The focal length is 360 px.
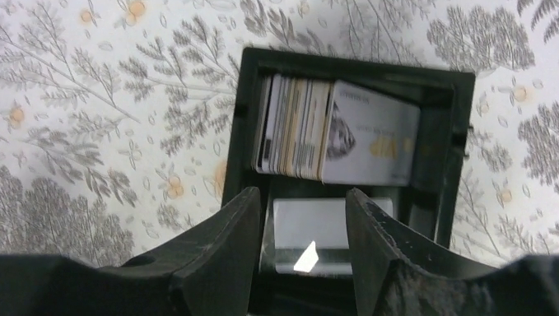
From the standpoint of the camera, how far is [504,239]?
0.792ft

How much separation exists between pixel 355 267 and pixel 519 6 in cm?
23.2

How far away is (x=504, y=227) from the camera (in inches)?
9.49

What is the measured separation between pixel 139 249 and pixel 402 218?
202 mm

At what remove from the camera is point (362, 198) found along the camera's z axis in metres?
0.124

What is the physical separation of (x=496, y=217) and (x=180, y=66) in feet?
0.842

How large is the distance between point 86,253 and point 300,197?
0.179 m

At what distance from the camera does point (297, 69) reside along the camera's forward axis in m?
0.186

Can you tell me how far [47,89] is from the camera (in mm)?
294

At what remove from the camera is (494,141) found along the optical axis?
24.0 cm

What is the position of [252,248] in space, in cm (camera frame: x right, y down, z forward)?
(-0.9, 3.2, 12.9)

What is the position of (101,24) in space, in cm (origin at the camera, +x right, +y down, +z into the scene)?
(-13.9, -10.5, 28.4)

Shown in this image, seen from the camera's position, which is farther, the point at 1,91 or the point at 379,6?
the point at 1,91

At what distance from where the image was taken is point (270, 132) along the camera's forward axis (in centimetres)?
19.9

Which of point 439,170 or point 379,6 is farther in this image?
point 379,6

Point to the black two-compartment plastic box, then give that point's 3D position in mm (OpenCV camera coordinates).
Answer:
[355, 67], at (39, -47, 180)

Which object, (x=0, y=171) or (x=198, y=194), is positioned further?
(x=0, y=171)

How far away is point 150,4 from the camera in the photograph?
0.277 metres
